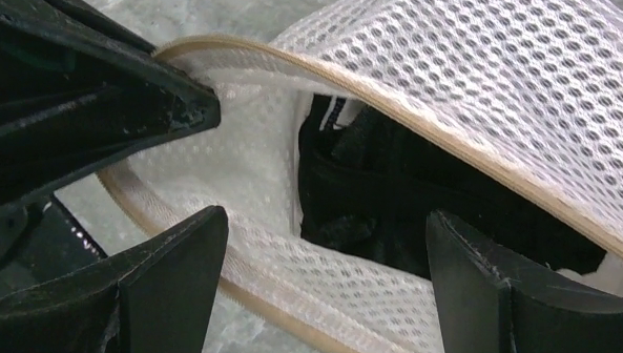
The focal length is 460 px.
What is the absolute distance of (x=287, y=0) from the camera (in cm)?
26.4

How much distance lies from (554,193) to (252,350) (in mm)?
208

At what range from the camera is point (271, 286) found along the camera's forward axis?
0.17 metres

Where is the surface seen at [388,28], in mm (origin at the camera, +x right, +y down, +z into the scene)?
(23, -44, 133)

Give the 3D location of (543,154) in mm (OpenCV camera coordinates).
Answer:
(63, -6, 119)

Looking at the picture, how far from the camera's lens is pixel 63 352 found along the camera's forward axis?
67 millimetres

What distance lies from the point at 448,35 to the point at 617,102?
0.05m

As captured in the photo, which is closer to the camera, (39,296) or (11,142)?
(39,296)

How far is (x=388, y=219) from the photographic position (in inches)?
7.10

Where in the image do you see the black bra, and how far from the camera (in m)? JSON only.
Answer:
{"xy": [396, 194], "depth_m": 0.178}

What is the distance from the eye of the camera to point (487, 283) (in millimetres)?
85

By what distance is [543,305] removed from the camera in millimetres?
65

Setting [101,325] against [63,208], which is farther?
[63,208]

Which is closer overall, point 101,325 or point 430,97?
point 101,325

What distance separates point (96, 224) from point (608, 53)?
0.965ft

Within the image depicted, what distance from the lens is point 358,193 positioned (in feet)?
0.60

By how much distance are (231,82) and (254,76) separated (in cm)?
1.2

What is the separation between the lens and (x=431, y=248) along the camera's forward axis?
13.8 centimetres
